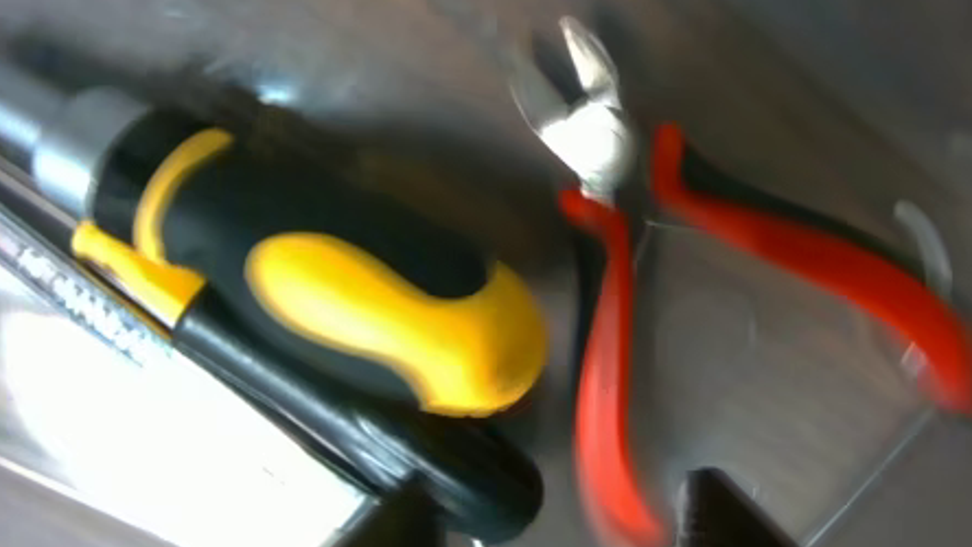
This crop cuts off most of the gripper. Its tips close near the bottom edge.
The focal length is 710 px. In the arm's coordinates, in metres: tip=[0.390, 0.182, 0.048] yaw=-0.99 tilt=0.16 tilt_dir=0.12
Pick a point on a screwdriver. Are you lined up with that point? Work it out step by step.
Screwdriver: at (340, 305)
Where the gripper would land: (542, 353)
Offset right in the picture ~ -0.035 m
Offset up in the picture ~ 0.019 m
Picture right, in the arm's axes = (cos(yaw), sin(yaw)) = (cos(-0.99), sin(-0.99)) = (0.549, -0.836)
Picture up, in the arm's axes = (-sin(yaw), cos(yaw)) = (0.836, 0.549)
Move = offset right * picture right + offset up * picture up = -0.035 * (0.549, -0.836) + 0.019 * (0.836, 0.549) = (-0.003, 0.040) m
New position = tip + move = (0.390, 0.182) + (-0.003, 0.040) = (0.387, 0.222) m
Distance to move = sqrt((-0.003)**2 + 0.040**2) = 0.040 m
Lined up (within 0.02 m)? 0.040 >= 0.02, so no
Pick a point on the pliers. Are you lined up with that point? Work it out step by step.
Pliers: at (789, 235)
Where the gripper would land: (542, 353)
Offset right in the picture ~ 0.049 m
Offset up in the picture ~ 0.026 m
Picture right, in the arm's axes = (cos(yaw), sin(yaw)) = (cos(-0.99), sin(-0.99)) = (0.549, -0.836)
Picture up, in the arm's axes = (-sin(yaw), cos(yaw)) = (0.836, 0.549)
Move = offset right * picture right + offset up * picture up = 0.049 * (0.549, -0.836) + 0.026 * (0.836, 0.549) = (0.049, -0.027) m
New position = tip + move = (0.390, 0.182) + (0.049, -0.027) = (0.439, 0.155) m
Distance to move = sqrt(0.049**2 + (-0.027)**2) = 0.056 m
Lined up (within 0.02 m)? 0.056 >= 0.02, so no
